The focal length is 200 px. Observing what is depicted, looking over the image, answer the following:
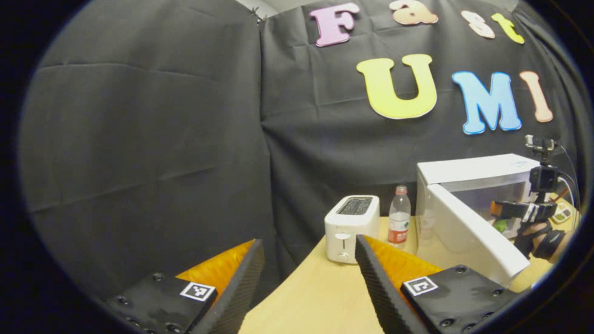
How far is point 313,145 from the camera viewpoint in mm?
888

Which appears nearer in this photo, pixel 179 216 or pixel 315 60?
pixel 179 216

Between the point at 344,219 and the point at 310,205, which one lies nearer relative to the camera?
the point at 344,219

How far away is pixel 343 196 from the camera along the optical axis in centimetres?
88.1

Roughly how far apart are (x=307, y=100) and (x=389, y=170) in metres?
0.530

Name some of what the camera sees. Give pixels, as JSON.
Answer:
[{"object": "door", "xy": [474, 234]}]

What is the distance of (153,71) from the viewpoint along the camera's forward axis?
1.515ft

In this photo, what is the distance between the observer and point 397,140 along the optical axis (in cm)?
72.5

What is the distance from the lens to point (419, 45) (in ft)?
1.984

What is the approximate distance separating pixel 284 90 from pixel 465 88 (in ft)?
2.917

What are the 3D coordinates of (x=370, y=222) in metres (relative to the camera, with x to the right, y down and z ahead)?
(0.195, 0.174, 0.476)

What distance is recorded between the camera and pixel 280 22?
3.010ft

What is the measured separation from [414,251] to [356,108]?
682 millimetres

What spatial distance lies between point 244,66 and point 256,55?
0.166 metres

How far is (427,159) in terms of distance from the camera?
0.687 meters

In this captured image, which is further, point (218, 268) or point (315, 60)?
point (315, 60)

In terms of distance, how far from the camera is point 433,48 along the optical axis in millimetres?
572

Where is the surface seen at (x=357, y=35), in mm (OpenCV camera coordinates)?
(305, -765, 745)
